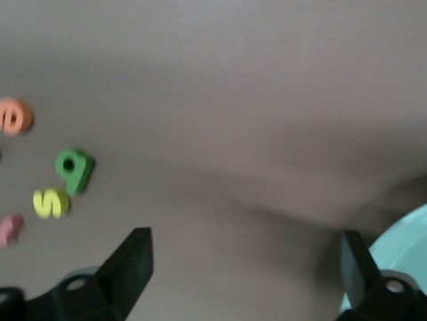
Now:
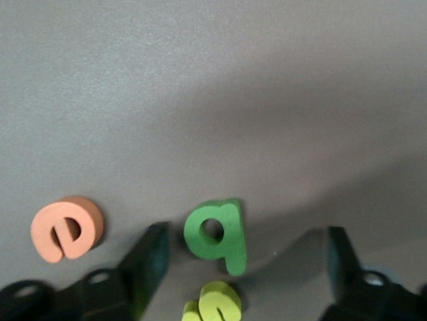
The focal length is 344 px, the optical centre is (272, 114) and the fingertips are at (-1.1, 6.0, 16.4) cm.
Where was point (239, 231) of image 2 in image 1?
[79, 174]
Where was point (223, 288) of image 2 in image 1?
[59, 194]
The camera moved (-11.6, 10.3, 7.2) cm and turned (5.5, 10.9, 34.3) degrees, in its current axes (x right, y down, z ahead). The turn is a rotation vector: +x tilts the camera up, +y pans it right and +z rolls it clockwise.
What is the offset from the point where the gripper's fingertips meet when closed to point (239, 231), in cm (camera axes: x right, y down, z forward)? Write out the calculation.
Same point in image 1: (79, 174)
Lens distortion: small
Without the rotation = (79, 174) rotated by (-5.5, -10.9, -34.3) degrees = (69, 354)
Parallax in x = 69 - 239 = -170 px
Pixels from centre = 69 - 272 = -203 px
Depth = (focal length * move right - pixels from centre * move ahead) / parallax = (344 * (-11.6) - (-203) * 7.2) / (-170) = (-3990.4 - (-1461.6)) / (-170) = -2528.8 / (-170) = 14.9 cm
Right of the camera = (x - centre x) * depth / focal length = (239 - 272) * 14.9 / 344 = -1.4 cm
Down from the camera = (y - centre y) * depth / focal length = (231 - 114) * 14.9 / 344 = 5.1 cm
From the fingertips = (right, down, depth) - fingertips = (-1.4, 5.1, 14.9) - (-1.1, 6.0, 16.4) = (-0.3, -0.9, -1.5) cm
Between the fingers? maybe
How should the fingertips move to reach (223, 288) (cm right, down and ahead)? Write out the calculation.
Same point in image 1: (59, 194)
Lens distortion: small
Without the rotation = (59, 194) rotated by (-5.5, -10.9, -34.3) degrees = (60, 390)
Parallax in x = 60 - 223 = -163 px
Pixels from centre = 60 - 272 = -212 px
Depth = (focal length * move right - pixels from centre * move ahead) / parallax = (344 * (-11.6) - (-212) * 7.2) / (-163) = (-3990.4 - (-1526.4)) / (-163) = -2464 / (-163) = 15.1 cm
Right of the camera = (x - centre x) * depth / focal length = (223 - 272) * 15.1 / 344 = -2.2 cm
Down from the camera = (y - centre y) * depth / focal length = (288 - 114) * 15.1 / 344 = 7.6 cm
From the fingertips = (right, down, depth) - fingertips = (-2.2, 7.6, 15.1) - (-1.1, 6.0, 16.4) = (-1.1, 1.6, -1.3) cm
Between the fingers? maybe
